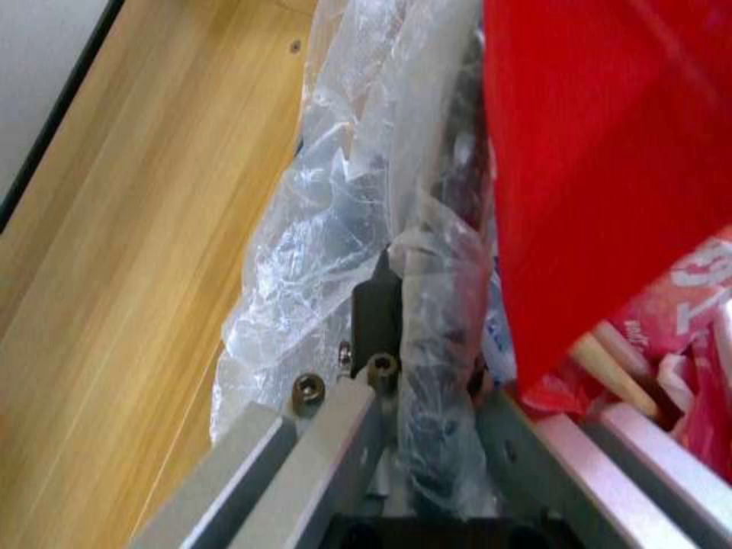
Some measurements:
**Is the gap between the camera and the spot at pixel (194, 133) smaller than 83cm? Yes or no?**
yes

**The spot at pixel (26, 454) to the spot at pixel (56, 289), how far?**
~13.4cm

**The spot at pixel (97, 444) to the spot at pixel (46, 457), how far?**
~6.4cm

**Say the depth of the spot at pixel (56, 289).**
~42.4cm

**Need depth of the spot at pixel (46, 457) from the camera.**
~37.4cm

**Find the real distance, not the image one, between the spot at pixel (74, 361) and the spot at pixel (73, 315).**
~4.1cm

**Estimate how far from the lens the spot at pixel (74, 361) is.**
~39.2cm

